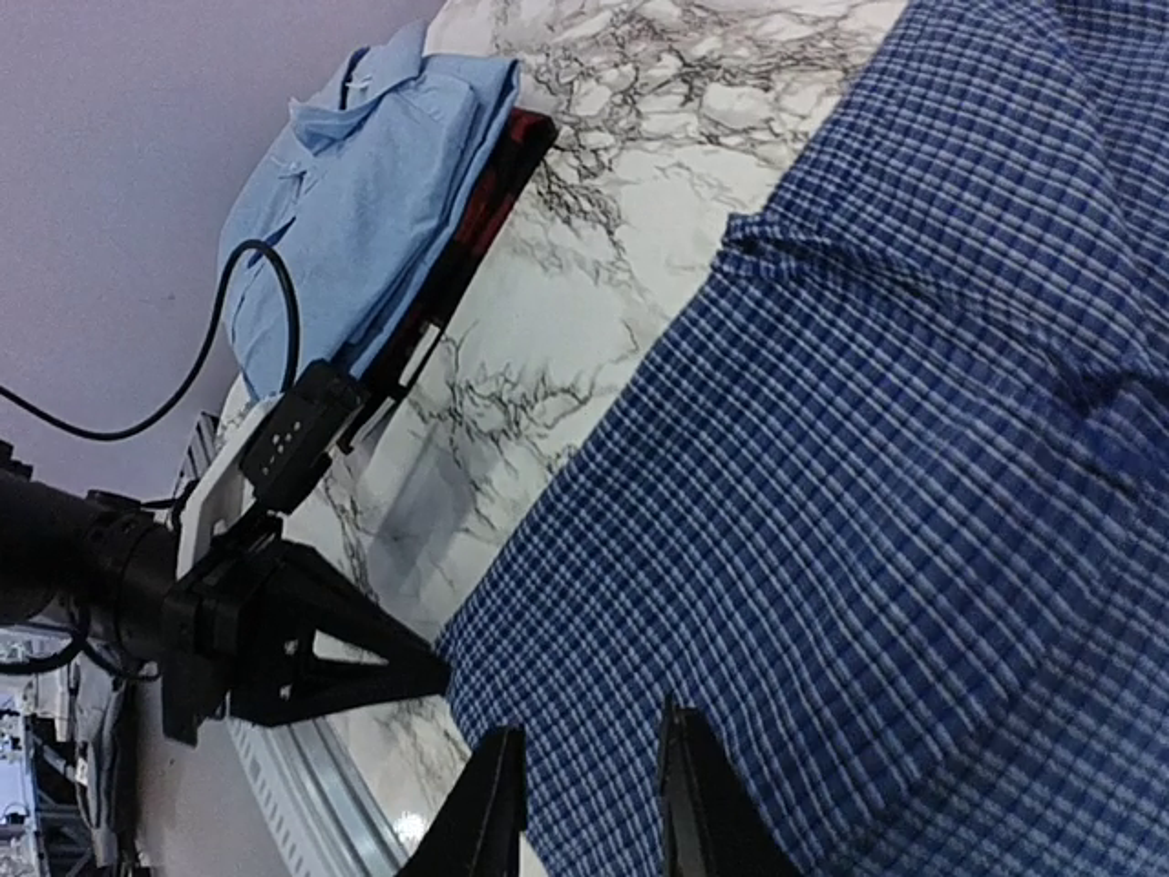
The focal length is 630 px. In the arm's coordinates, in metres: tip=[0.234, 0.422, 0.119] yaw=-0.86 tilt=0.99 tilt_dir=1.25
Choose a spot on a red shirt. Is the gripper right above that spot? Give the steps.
Red shirt: at (495, 179)
Spot straight below the gripper: (767, 705)
Offset right in the image ≈ -0.115 m
Offset up in the image ≈ 0.248 m
Image right, in the arm's axes = (cos(yaw), sin(yaw)) = (cos(-0.86), sin(-0.86)) = (0.652, -0.758)
Image up, in the arm's axes = (-sin(yaw), cos(yaw)) = (0.758, 0.652)
Move = offset right × image right + offset up × image up = -0.115 × (0.652, -0.758) + 0.248 × (0.758, 0.652) = (0.113, 0.249) m
Goal = tip + move = (0.234, 0.422) + (0.113, 0.249) = (0.347, 0.671) m
Length of the move = √(0.113² + 0.249²) = 0.273 m
Lined up (within 0.02 m)? 0.273 ≥ 0.02, so no
